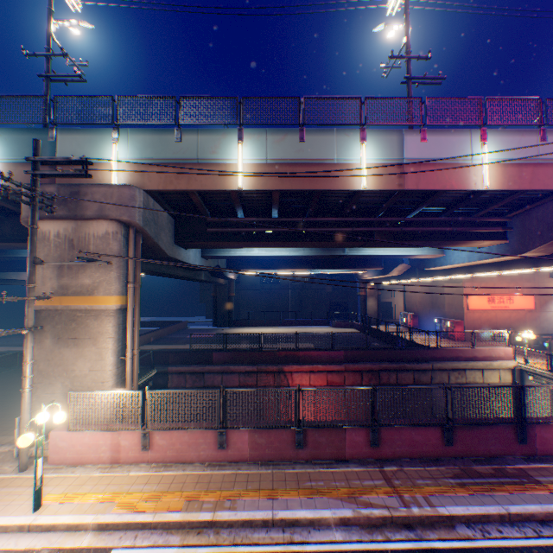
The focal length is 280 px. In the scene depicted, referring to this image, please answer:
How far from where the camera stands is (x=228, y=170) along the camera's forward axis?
36.8 ft

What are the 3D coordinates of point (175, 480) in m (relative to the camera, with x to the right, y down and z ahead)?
(-2.78, 5.65, 7.65)

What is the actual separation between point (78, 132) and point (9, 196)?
487 cm

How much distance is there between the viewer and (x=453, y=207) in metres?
13.4

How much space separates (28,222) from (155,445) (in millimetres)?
9331

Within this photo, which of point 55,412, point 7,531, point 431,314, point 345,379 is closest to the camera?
point 7,531

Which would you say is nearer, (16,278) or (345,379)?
(345,379)

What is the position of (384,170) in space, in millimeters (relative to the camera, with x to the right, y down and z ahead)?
(4410, -4340, 11336)

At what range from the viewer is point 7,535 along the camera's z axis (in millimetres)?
6184

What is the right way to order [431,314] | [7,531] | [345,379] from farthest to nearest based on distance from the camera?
[431,314] → [345,379] → [7,531]

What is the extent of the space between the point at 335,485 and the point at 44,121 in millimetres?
17288

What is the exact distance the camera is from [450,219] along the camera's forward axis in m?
14.4

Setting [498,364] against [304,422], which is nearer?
[304,422]

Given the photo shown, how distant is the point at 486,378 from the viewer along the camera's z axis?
19234 mm

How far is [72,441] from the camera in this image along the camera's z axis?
8406mm

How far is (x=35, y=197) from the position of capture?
8.54 meters

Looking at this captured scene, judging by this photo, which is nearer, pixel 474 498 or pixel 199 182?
pixel 474 498

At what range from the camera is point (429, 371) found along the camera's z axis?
1919 centimetres

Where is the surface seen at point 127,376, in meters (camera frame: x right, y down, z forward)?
(-5.63, 3.77, 10.44)

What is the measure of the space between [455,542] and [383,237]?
11.8 metres

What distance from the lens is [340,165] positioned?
11312mm

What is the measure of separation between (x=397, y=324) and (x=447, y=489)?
1792 cm

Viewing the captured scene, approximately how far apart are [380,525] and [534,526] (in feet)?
11.4
